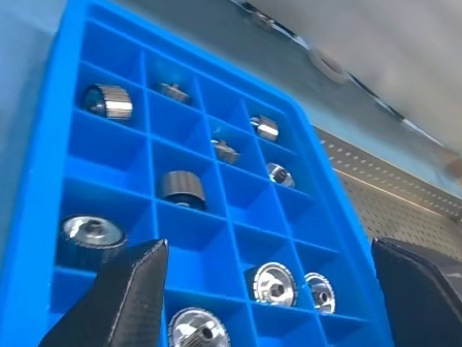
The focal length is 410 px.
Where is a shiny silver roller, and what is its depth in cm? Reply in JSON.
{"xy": [107, 100], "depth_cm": 25.6}
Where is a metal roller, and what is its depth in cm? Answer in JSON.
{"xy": [270, 281], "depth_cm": 24.4}
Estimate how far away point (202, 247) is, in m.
0.254
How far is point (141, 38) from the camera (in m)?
0.317
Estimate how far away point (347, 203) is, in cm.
31.9
